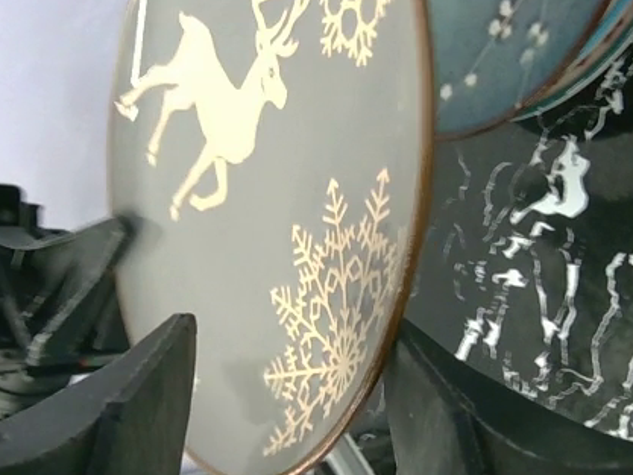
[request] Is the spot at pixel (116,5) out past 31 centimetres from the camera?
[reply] yes
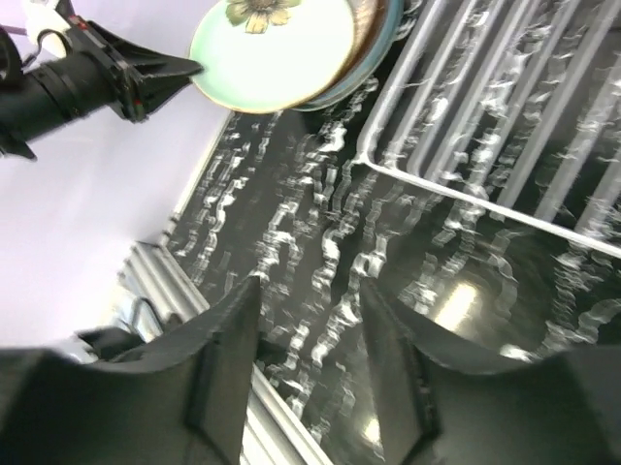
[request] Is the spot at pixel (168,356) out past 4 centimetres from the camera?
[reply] yes
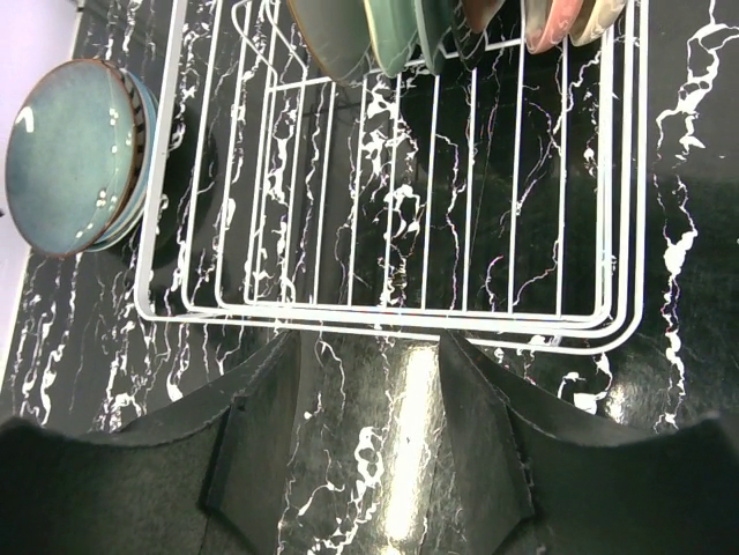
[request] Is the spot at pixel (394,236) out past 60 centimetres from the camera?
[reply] no
